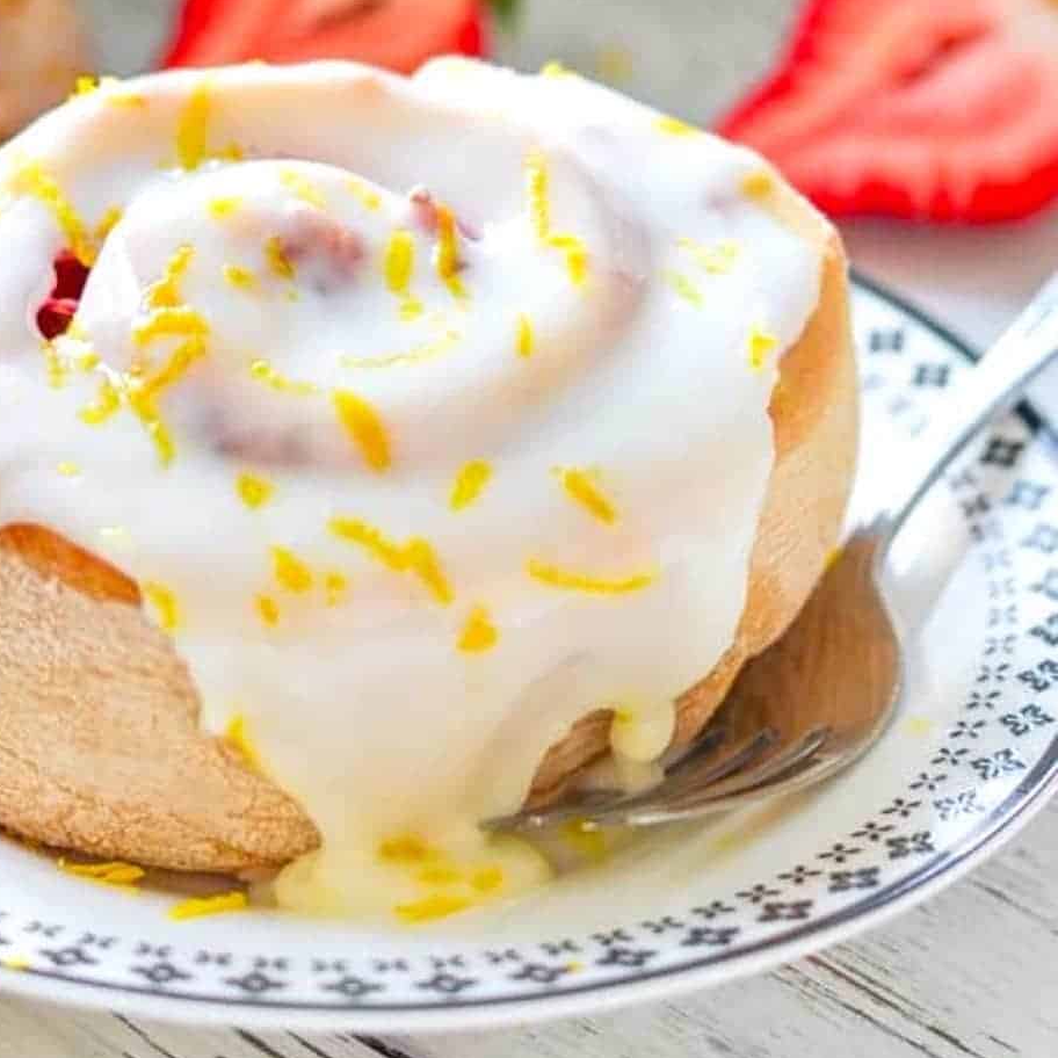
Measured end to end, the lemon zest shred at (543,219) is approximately 1.2 cm.
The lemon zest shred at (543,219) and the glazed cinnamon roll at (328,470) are 3.4 cm apart.
